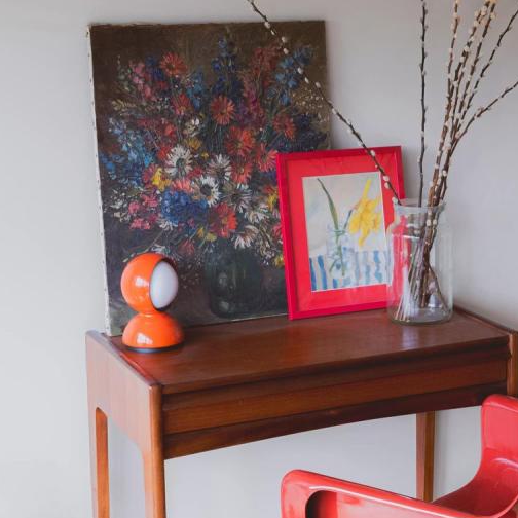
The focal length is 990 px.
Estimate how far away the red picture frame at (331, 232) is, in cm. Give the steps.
Edges: (339, 149), (339, 313)
Physical size ≈ 37.0 cm
Size in pixels = 313 - 149 = 164 px
Depth = focal length · physical size / size in pixels = 990 · 37.0 / 164 = 223.4 cm
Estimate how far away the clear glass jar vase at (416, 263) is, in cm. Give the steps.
Edges: (418, 205), (418, 324)
Physical size ≈ 26.1 cm
Size in pixels = 324 - 205 = 119 px
Depth = focal length · physical size / size in pixels = 990 · 26.1 / 119 = 217.1 cm
